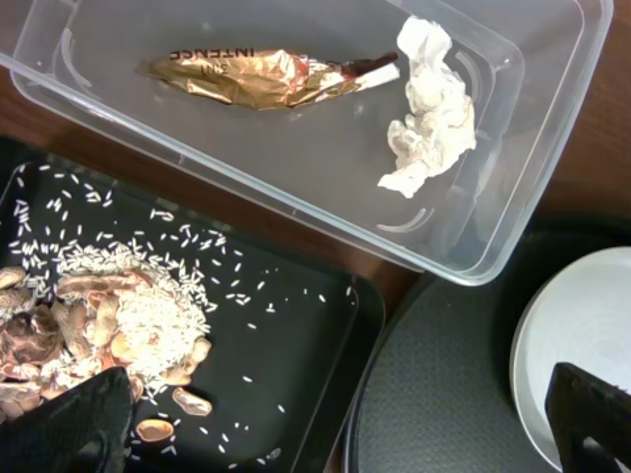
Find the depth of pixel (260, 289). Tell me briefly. Maybe 0.309m.
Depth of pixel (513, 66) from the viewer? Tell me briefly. Around 0.316m.
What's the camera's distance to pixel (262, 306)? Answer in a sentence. That's 0.309m.
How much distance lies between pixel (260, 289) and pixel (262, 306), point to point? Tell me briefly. About 0.012m.
